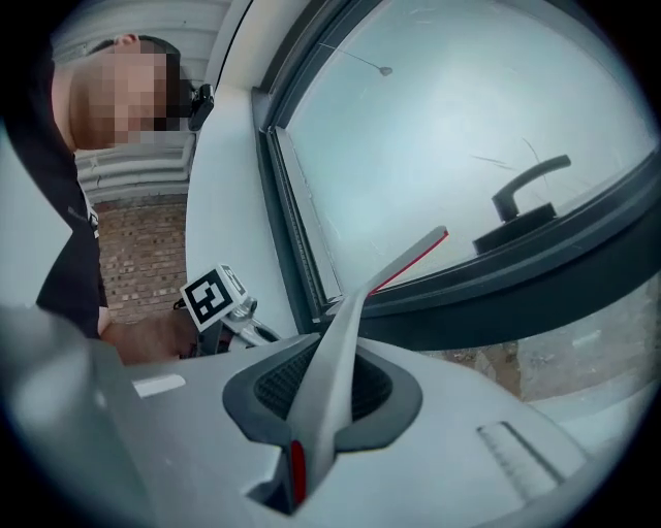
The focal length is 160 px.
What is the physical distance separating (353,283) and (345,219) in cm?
15.5

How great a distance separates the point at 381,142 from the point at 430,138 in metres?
0.100

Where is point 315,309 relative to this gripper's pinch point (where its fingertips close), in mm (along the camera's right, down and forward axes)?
(-30, 63, 261)

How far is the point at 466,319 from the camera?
0.144 meters

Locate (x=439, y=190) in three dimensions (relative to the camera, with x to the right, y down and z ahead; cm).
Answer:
(16.6, -11.0, 19.7)

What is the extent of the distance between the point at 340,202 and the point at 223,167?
17.23 inches

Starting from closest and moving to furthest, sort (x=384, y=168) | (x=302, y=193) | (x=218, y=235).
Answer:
(x=384, y=168) → (x=218, y=235) → (x=302, y=193)

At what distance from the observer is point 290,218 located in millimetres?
421

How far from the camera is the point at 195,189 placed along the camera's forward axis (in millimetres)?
351

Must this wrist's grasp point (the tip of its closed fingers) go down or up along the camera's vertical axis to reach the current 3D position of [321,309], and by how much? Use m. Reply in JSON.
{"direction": "down", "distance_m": 0.062}

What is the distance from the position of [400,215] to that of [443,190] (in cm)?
8.3

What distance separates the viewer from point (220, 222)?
1.235 feet

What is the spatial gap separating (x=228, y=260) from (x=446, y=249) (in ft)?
1.519

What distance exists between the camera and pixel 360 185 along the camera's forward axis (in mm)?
316

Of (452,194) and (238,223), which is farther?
(238,223)

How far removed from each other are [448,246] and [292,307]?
376mm

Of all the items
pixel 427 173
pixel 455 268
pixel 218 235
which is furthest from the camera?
pixel 218 235

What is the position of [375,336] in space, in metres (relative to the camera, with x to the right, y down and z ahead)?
(0.079, 0.132, 0.255)

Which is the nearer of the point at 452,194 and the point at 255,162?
the point at 452,194

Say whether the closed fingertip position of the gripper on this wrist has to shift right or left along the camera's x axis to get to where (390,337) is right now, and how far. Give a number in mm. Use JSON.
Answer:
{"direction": "right", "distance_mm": 105}

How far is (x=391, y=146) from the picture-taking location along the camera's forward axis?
0.244 meters

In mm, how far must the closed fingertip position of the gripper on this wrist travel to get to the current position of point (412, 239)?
219

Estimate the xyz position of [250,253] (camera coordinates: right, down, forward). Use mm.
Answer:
(-221, -25, 402)

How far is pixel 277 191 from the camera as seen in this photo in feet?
1.548

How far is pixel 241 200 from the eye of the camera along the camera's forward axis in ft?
1.430

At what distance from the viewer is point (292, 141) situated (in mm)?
536

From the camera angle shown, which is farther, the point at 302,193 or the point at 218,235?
the point at 302,193
